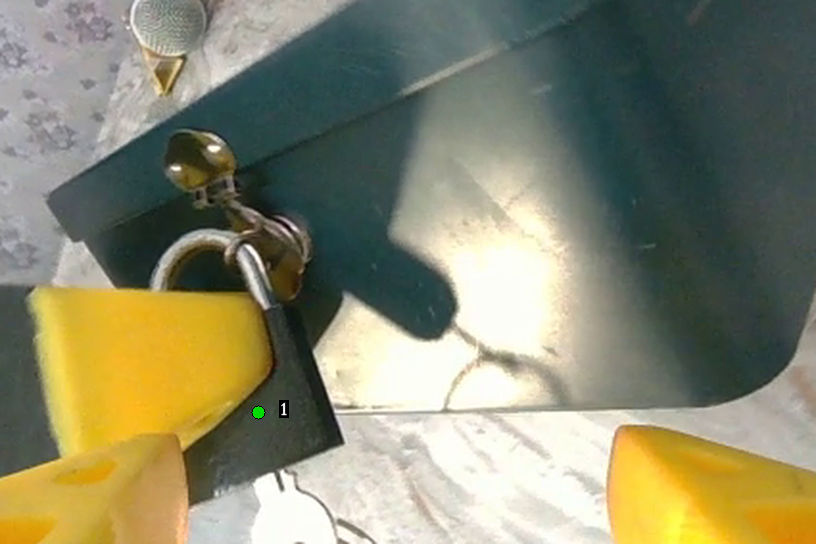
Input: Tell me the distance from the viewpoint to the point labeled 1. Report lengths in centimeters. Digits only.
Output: 13.7
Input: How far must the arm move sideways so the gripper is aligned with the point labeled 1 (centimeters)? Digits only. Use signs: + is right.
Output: -2.5
